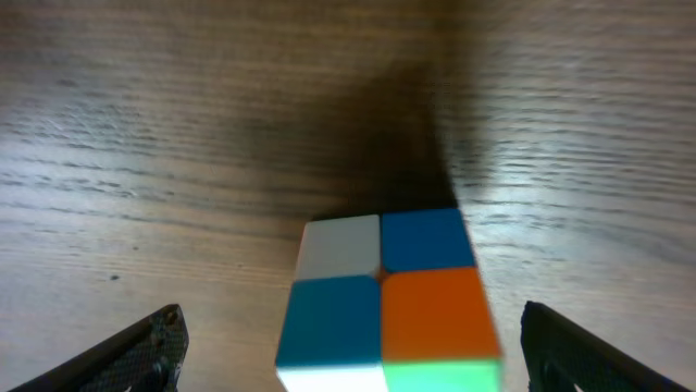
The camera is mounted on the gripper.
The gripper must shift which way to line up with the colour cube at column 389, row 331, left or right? My answer: right.
